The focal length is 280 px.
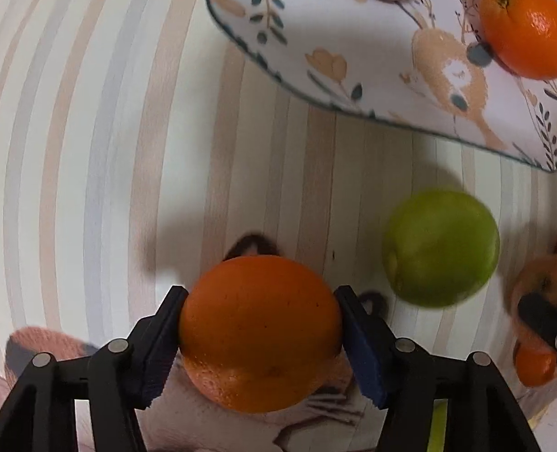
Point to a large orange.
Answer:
(526, 28)

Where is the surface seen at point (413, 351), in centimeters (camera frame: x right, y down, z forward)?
(4.0, 3.7, 6.9)

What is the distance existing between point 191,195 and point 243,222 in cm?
2.7

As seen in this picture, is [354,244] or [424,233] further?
[354,244]

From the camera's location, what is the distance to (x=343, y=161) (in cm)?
12.9

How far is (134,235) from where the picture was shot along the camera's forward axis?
0.123 m

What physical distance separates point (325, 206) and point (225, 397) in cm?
9.2

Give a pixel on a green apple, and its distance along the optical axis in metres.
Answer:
[439, 249], 0.091 metres

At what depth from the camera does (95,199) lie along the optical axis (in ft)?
0.391

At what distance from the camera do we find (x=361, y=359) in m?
0.078

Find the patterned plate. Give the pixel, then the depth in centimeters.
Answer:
(372, 57), 11.9 centimeters

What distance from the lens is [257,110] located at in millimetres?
123

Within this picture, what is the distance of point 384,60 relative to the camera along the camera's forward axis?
0.392ft

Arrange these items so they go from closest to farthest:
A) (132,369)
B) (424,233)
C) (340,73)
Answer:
1. (132,369)
2. (424,233)
3. (340,73)

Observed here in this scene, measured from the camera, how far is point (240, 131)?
12.4 cm

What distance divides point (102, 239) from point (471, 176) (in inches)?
8.18

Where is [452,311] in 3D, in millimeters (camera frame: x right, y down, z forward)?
(107, 53, 143)

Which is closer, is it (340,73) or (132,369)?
(132,369)

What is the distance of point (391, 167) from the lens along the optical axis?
132 mm

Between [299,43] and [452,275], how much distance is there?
12.2 cm
